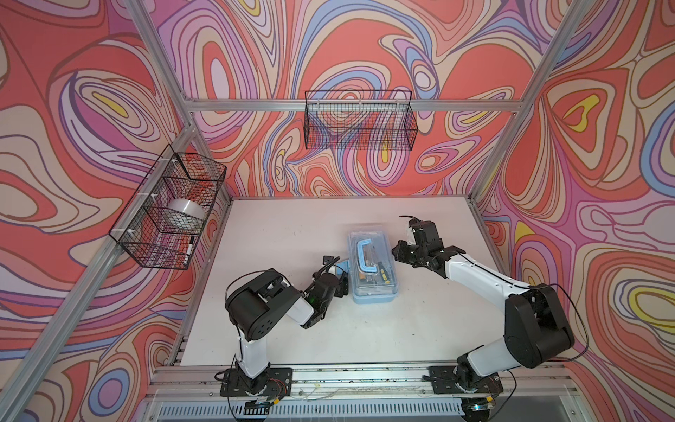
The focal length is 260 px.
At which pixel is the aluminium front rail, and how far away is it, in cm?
(361, 391), 73.4 cm
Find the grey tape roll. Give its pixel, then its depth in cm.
(186, 213), 73.0 cm
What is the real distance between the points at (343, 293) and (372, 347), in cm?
18.9
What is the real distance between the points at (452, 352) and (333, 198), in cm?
79.6
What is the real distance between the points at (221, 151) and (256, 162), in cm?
14.4
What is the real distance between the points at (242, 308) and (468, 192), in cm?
117.9
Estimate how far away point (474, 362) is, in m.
0.635
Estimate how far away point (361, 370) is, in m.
0.776
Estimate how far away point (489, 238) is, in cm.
114.5
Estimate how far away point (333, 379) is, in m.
0.757
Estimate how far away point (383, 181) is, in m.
1.223
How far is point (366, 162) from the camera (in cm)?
114.5
